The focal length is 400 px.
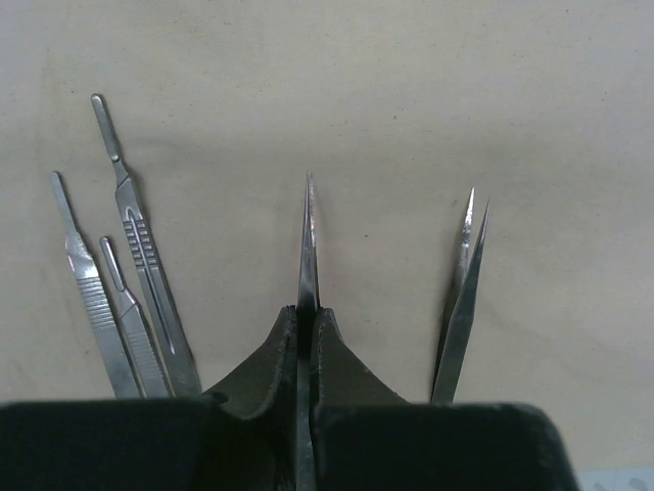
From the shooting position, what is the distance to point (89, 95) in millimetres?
142

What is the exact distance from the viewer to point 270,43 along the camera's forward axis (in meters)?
0.14

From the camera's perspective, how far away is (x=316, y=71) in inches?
5.62

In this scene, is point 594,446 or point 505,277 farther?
point 594,446

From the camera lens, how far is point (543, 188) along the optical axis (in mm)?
159

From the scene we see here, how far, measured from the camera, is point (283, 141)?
0.15 metres

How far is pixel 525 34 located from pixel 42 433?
0.17 metres

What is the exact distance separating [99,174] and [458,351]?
165 mm

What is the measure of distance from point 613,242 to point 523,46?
0.294ft

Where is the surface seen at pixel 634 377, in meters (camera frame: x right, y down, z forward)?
(0.143, 0.061, 0.188)

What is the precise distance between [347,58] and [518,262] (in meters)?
0.11

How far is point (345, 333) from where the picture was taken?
17.3cm

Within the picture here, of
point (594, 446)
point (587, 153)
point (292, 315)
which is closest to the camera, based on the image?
point (292, 315)

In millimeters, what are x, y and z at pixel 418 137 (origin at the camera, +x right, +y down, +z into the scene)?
(32, -42, 151)

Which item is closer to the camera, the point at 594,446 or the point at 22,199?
the point at 22,199

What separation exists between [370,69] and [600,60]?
0.09 meters

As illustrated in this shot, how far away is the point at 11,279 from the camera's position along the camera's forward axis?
0.524ft

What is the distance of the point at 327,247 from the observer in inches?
6.36

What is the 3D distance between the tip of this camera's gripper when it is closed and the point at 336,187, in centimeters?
4.9

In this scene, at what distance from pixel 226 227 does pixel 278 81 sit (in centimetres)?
5.8

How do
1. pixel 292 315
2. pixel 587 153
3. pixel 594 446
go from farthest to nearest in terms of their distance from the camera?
1. pixel 594 446
2. pixel 587 153
3. pixel 292 315

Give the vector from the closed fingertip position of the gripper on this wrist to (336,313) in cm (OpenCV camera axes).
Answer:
(0.9, 0.3, 2.2)

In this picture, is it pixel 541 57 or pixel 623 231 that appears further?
pixel 623 231

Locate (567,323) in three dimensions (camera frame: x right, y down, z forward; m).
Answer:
(0.105, 0.034, 0.177)

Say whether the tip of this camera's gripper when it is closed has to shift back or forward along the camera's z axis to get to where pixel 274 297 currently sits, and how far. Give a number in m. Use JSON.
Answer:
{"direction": "forward", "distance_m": 0.019}

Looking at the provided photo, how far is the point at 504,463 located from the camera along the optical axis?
1.20 inches

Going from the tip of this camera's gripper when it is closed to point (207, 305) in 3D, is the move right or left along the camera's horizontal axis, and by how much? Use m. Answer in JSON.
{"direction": "left", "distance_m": 0.044}
